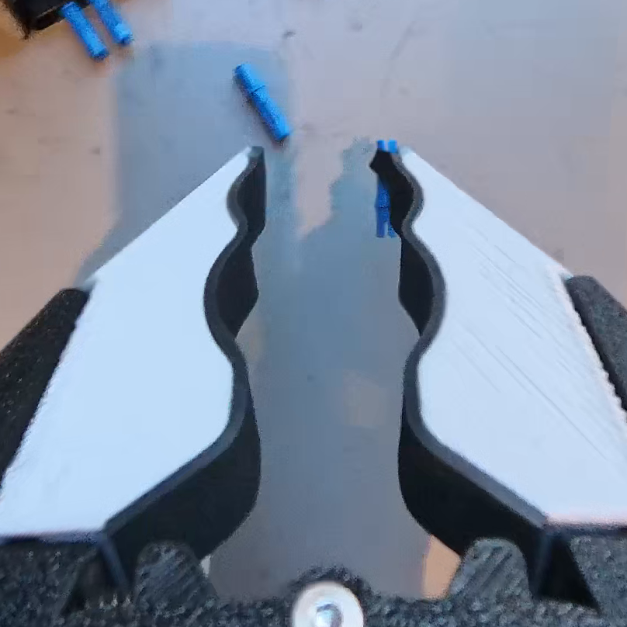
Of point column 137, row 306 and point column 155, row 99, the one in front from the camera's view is point column 137, row 306.
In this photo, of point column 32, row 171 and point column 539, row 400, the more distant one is point column 32, row 171.
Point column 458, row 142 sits 7.1 inches from the camera.
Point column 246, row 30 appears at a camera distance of 6.8 inches.
